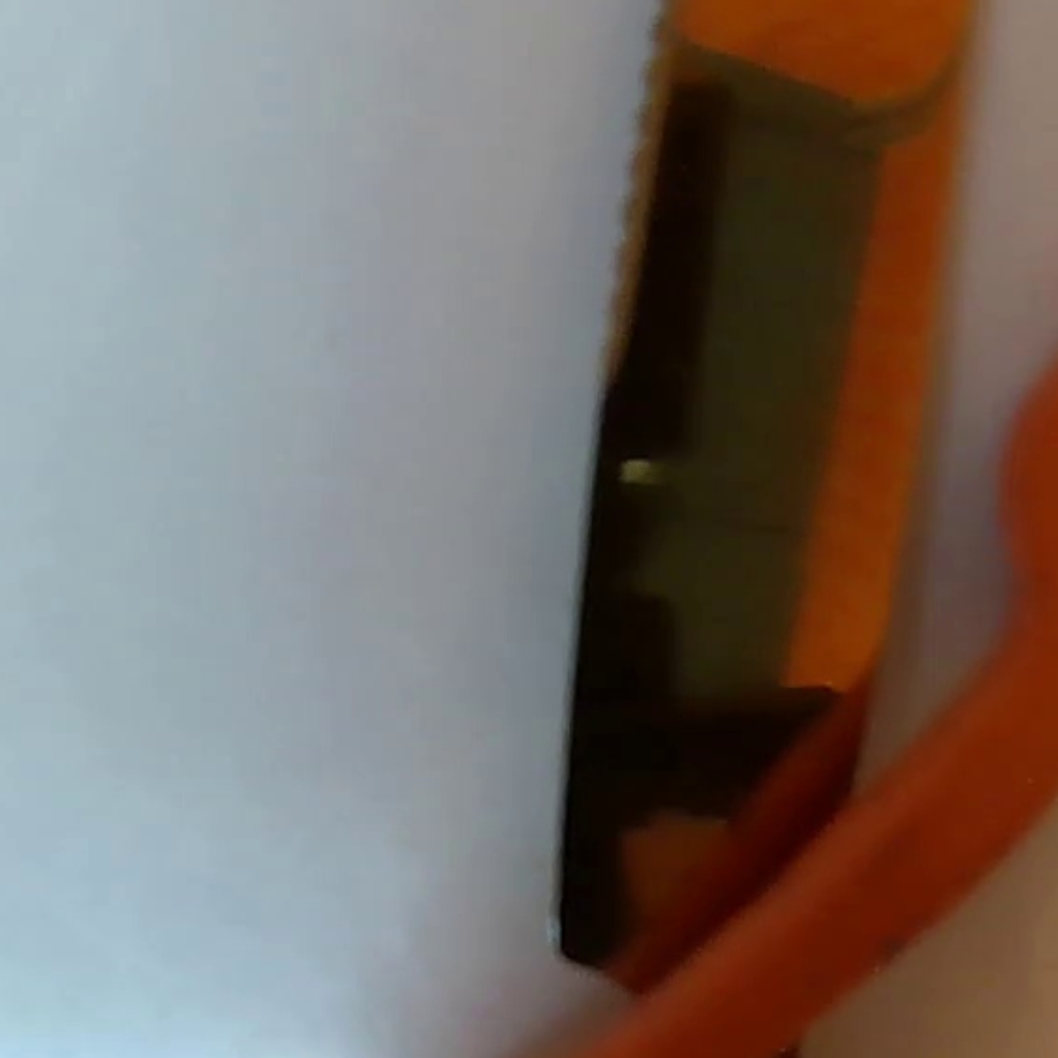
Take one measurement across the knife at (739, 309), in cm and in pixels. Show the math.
Actual size ~ 1.6 cm
Opposite edges: (624, 293), (937, 339)
Size in pixels = sqrt((937 - 624)**2 + (339 - 293)**2) = 316 px
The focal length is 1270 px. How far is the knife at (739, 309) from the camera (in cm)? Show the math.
Depth = focal length * actual size / size in pixels = 1270 * 1.6 / 316 = 6.4 cm
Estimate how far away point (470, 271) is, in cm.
6.1
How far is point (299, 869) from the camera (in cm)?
7.2
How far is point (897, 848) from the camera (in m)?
0.07
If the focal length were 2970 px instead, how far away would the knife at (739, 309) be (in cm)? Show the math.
Depth = focal length * actual size / size in pixels = 2970 * 1.6 / 316 = 15.0 cm
